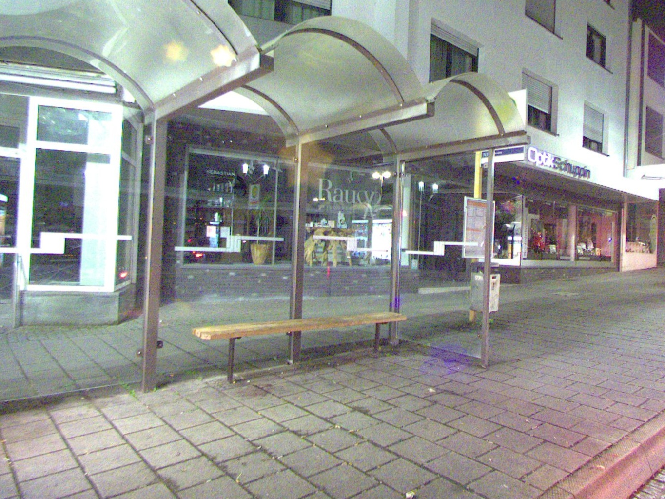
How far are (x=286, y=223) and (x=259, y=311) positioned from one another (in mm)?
9969

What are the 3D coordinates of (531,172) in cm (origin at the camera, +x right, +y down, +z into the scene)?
(538, -201, 1289)

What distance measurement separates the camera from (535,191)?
549 inches

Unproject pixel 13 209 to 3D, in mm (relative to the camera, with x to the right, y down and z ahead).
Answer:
(-9990, -1232, 15470)

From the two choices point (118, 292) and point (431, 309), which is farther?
point (431, 309)

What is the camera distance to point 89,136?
6.95 metres

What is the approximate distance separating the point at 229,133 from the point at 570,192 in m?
11.5

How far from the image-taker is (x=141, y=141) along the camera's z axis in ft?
26.7

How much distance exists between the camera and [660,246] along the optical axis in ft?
76.0

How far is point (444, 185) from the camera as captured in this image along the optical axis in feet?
44.7

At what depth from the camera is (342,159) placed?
32.7ft

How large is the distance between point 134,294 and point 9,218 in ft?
33.7

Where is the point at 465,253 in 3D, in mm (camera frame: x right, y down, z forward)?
(1994, 63, 7173)

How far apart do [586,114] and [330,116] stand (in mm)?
15034

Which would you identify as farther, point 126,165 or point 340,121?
point 126,165

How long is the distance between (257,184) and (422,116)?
15.9m

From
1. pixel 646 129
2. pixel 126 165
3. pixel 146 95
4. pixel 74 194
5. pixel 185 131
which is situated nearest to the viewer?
pixel 74 194

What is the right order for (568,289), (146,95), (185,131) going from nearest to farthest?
(146,95) < (185,131) < (568,289)

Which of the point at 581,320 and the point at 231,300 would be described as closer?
the point at 581,320

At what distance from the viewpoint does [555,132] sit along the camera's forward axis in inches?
570

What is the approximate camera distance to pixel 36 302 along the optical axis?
6.63 meters

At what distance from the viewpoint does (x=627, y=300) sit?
10.0 meters

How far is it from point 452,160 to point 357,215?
4.33 meters
